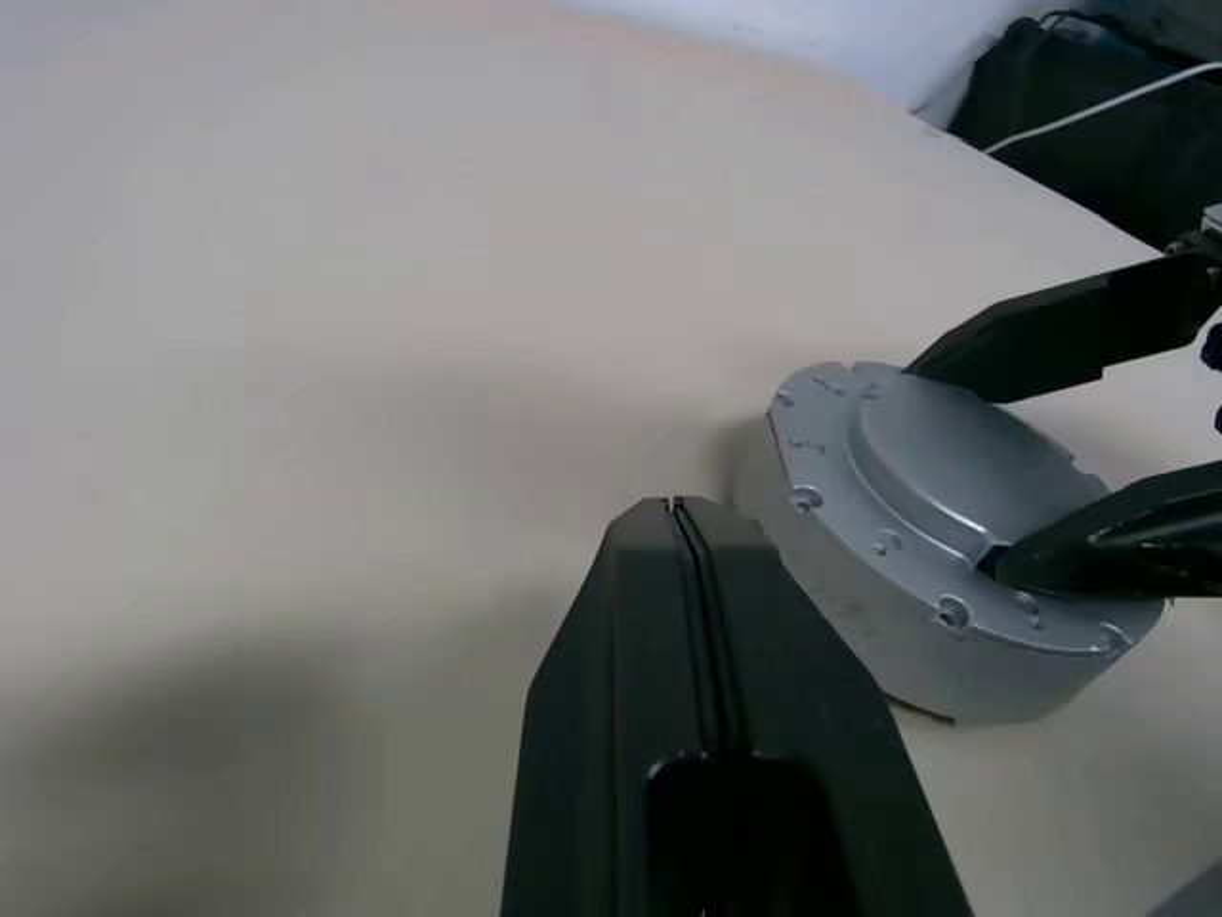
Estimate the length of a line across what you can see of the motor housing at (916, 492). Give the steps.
True size ≈ 9.2 cm
Endpoints: (812, 365), (1078, 690)
Size in the image = √((1078 - 812)² + (690 - 365)²) = 420 px
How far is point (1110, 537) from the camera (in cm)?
13.8
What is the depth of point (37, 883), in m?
0.092
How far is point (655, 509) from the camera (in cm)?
9.1
